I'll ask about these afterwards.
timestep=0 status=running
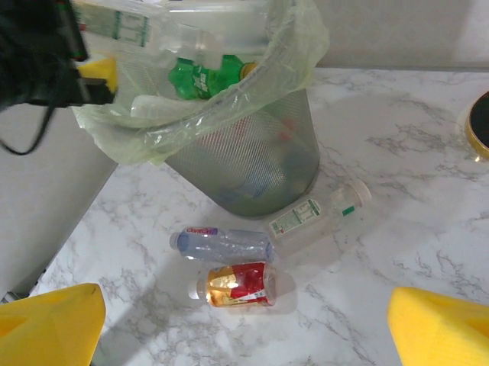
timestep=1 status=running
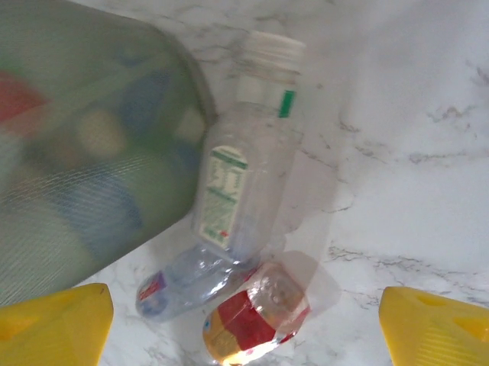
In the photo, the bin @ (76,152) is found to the left of the gripper.
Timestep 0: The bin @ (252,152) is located 27.4 centimeters from the end effector's fingertips.
